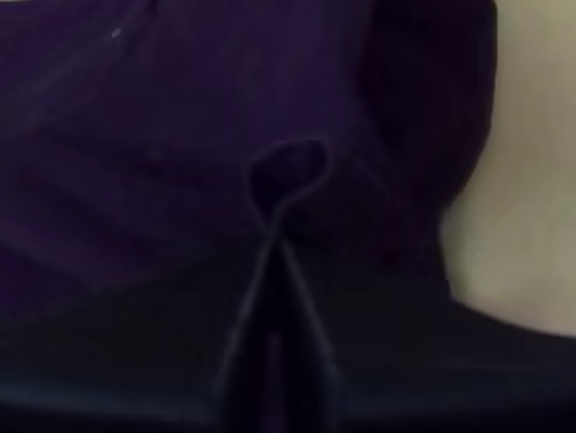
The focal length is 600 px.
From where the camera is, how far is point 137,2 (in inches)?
10.64

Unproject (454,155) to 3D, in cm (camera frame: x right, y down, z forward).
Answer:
(6.2, -2.2, 21.8)

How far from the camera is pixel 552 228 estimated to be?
22.5 centimetres

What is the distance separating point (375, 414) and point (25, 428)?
26 mm

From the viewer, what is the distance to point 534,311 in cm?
22.3

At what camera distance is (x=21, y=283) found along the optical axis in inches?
10.53

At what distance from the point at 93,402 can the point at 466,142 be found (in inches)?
8.00

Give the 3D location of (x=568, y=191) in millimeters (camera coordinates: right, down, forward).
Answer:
(112, -6, 224)

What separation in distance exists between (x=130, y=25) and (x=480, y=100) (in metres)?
0.163

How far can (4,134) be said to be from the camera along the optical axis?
0.876 ft

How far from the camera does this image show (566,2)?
23.1 cm

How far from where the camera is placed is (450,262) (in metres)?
0.234

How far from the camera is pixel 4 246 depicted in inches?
10.64

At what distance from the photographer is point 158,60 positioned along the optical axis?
258 millimetres

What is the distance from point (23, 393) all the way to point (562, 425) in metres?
0.041

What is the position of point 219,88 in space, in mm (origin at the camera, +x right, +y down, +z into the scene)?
(-29, -53, 247)
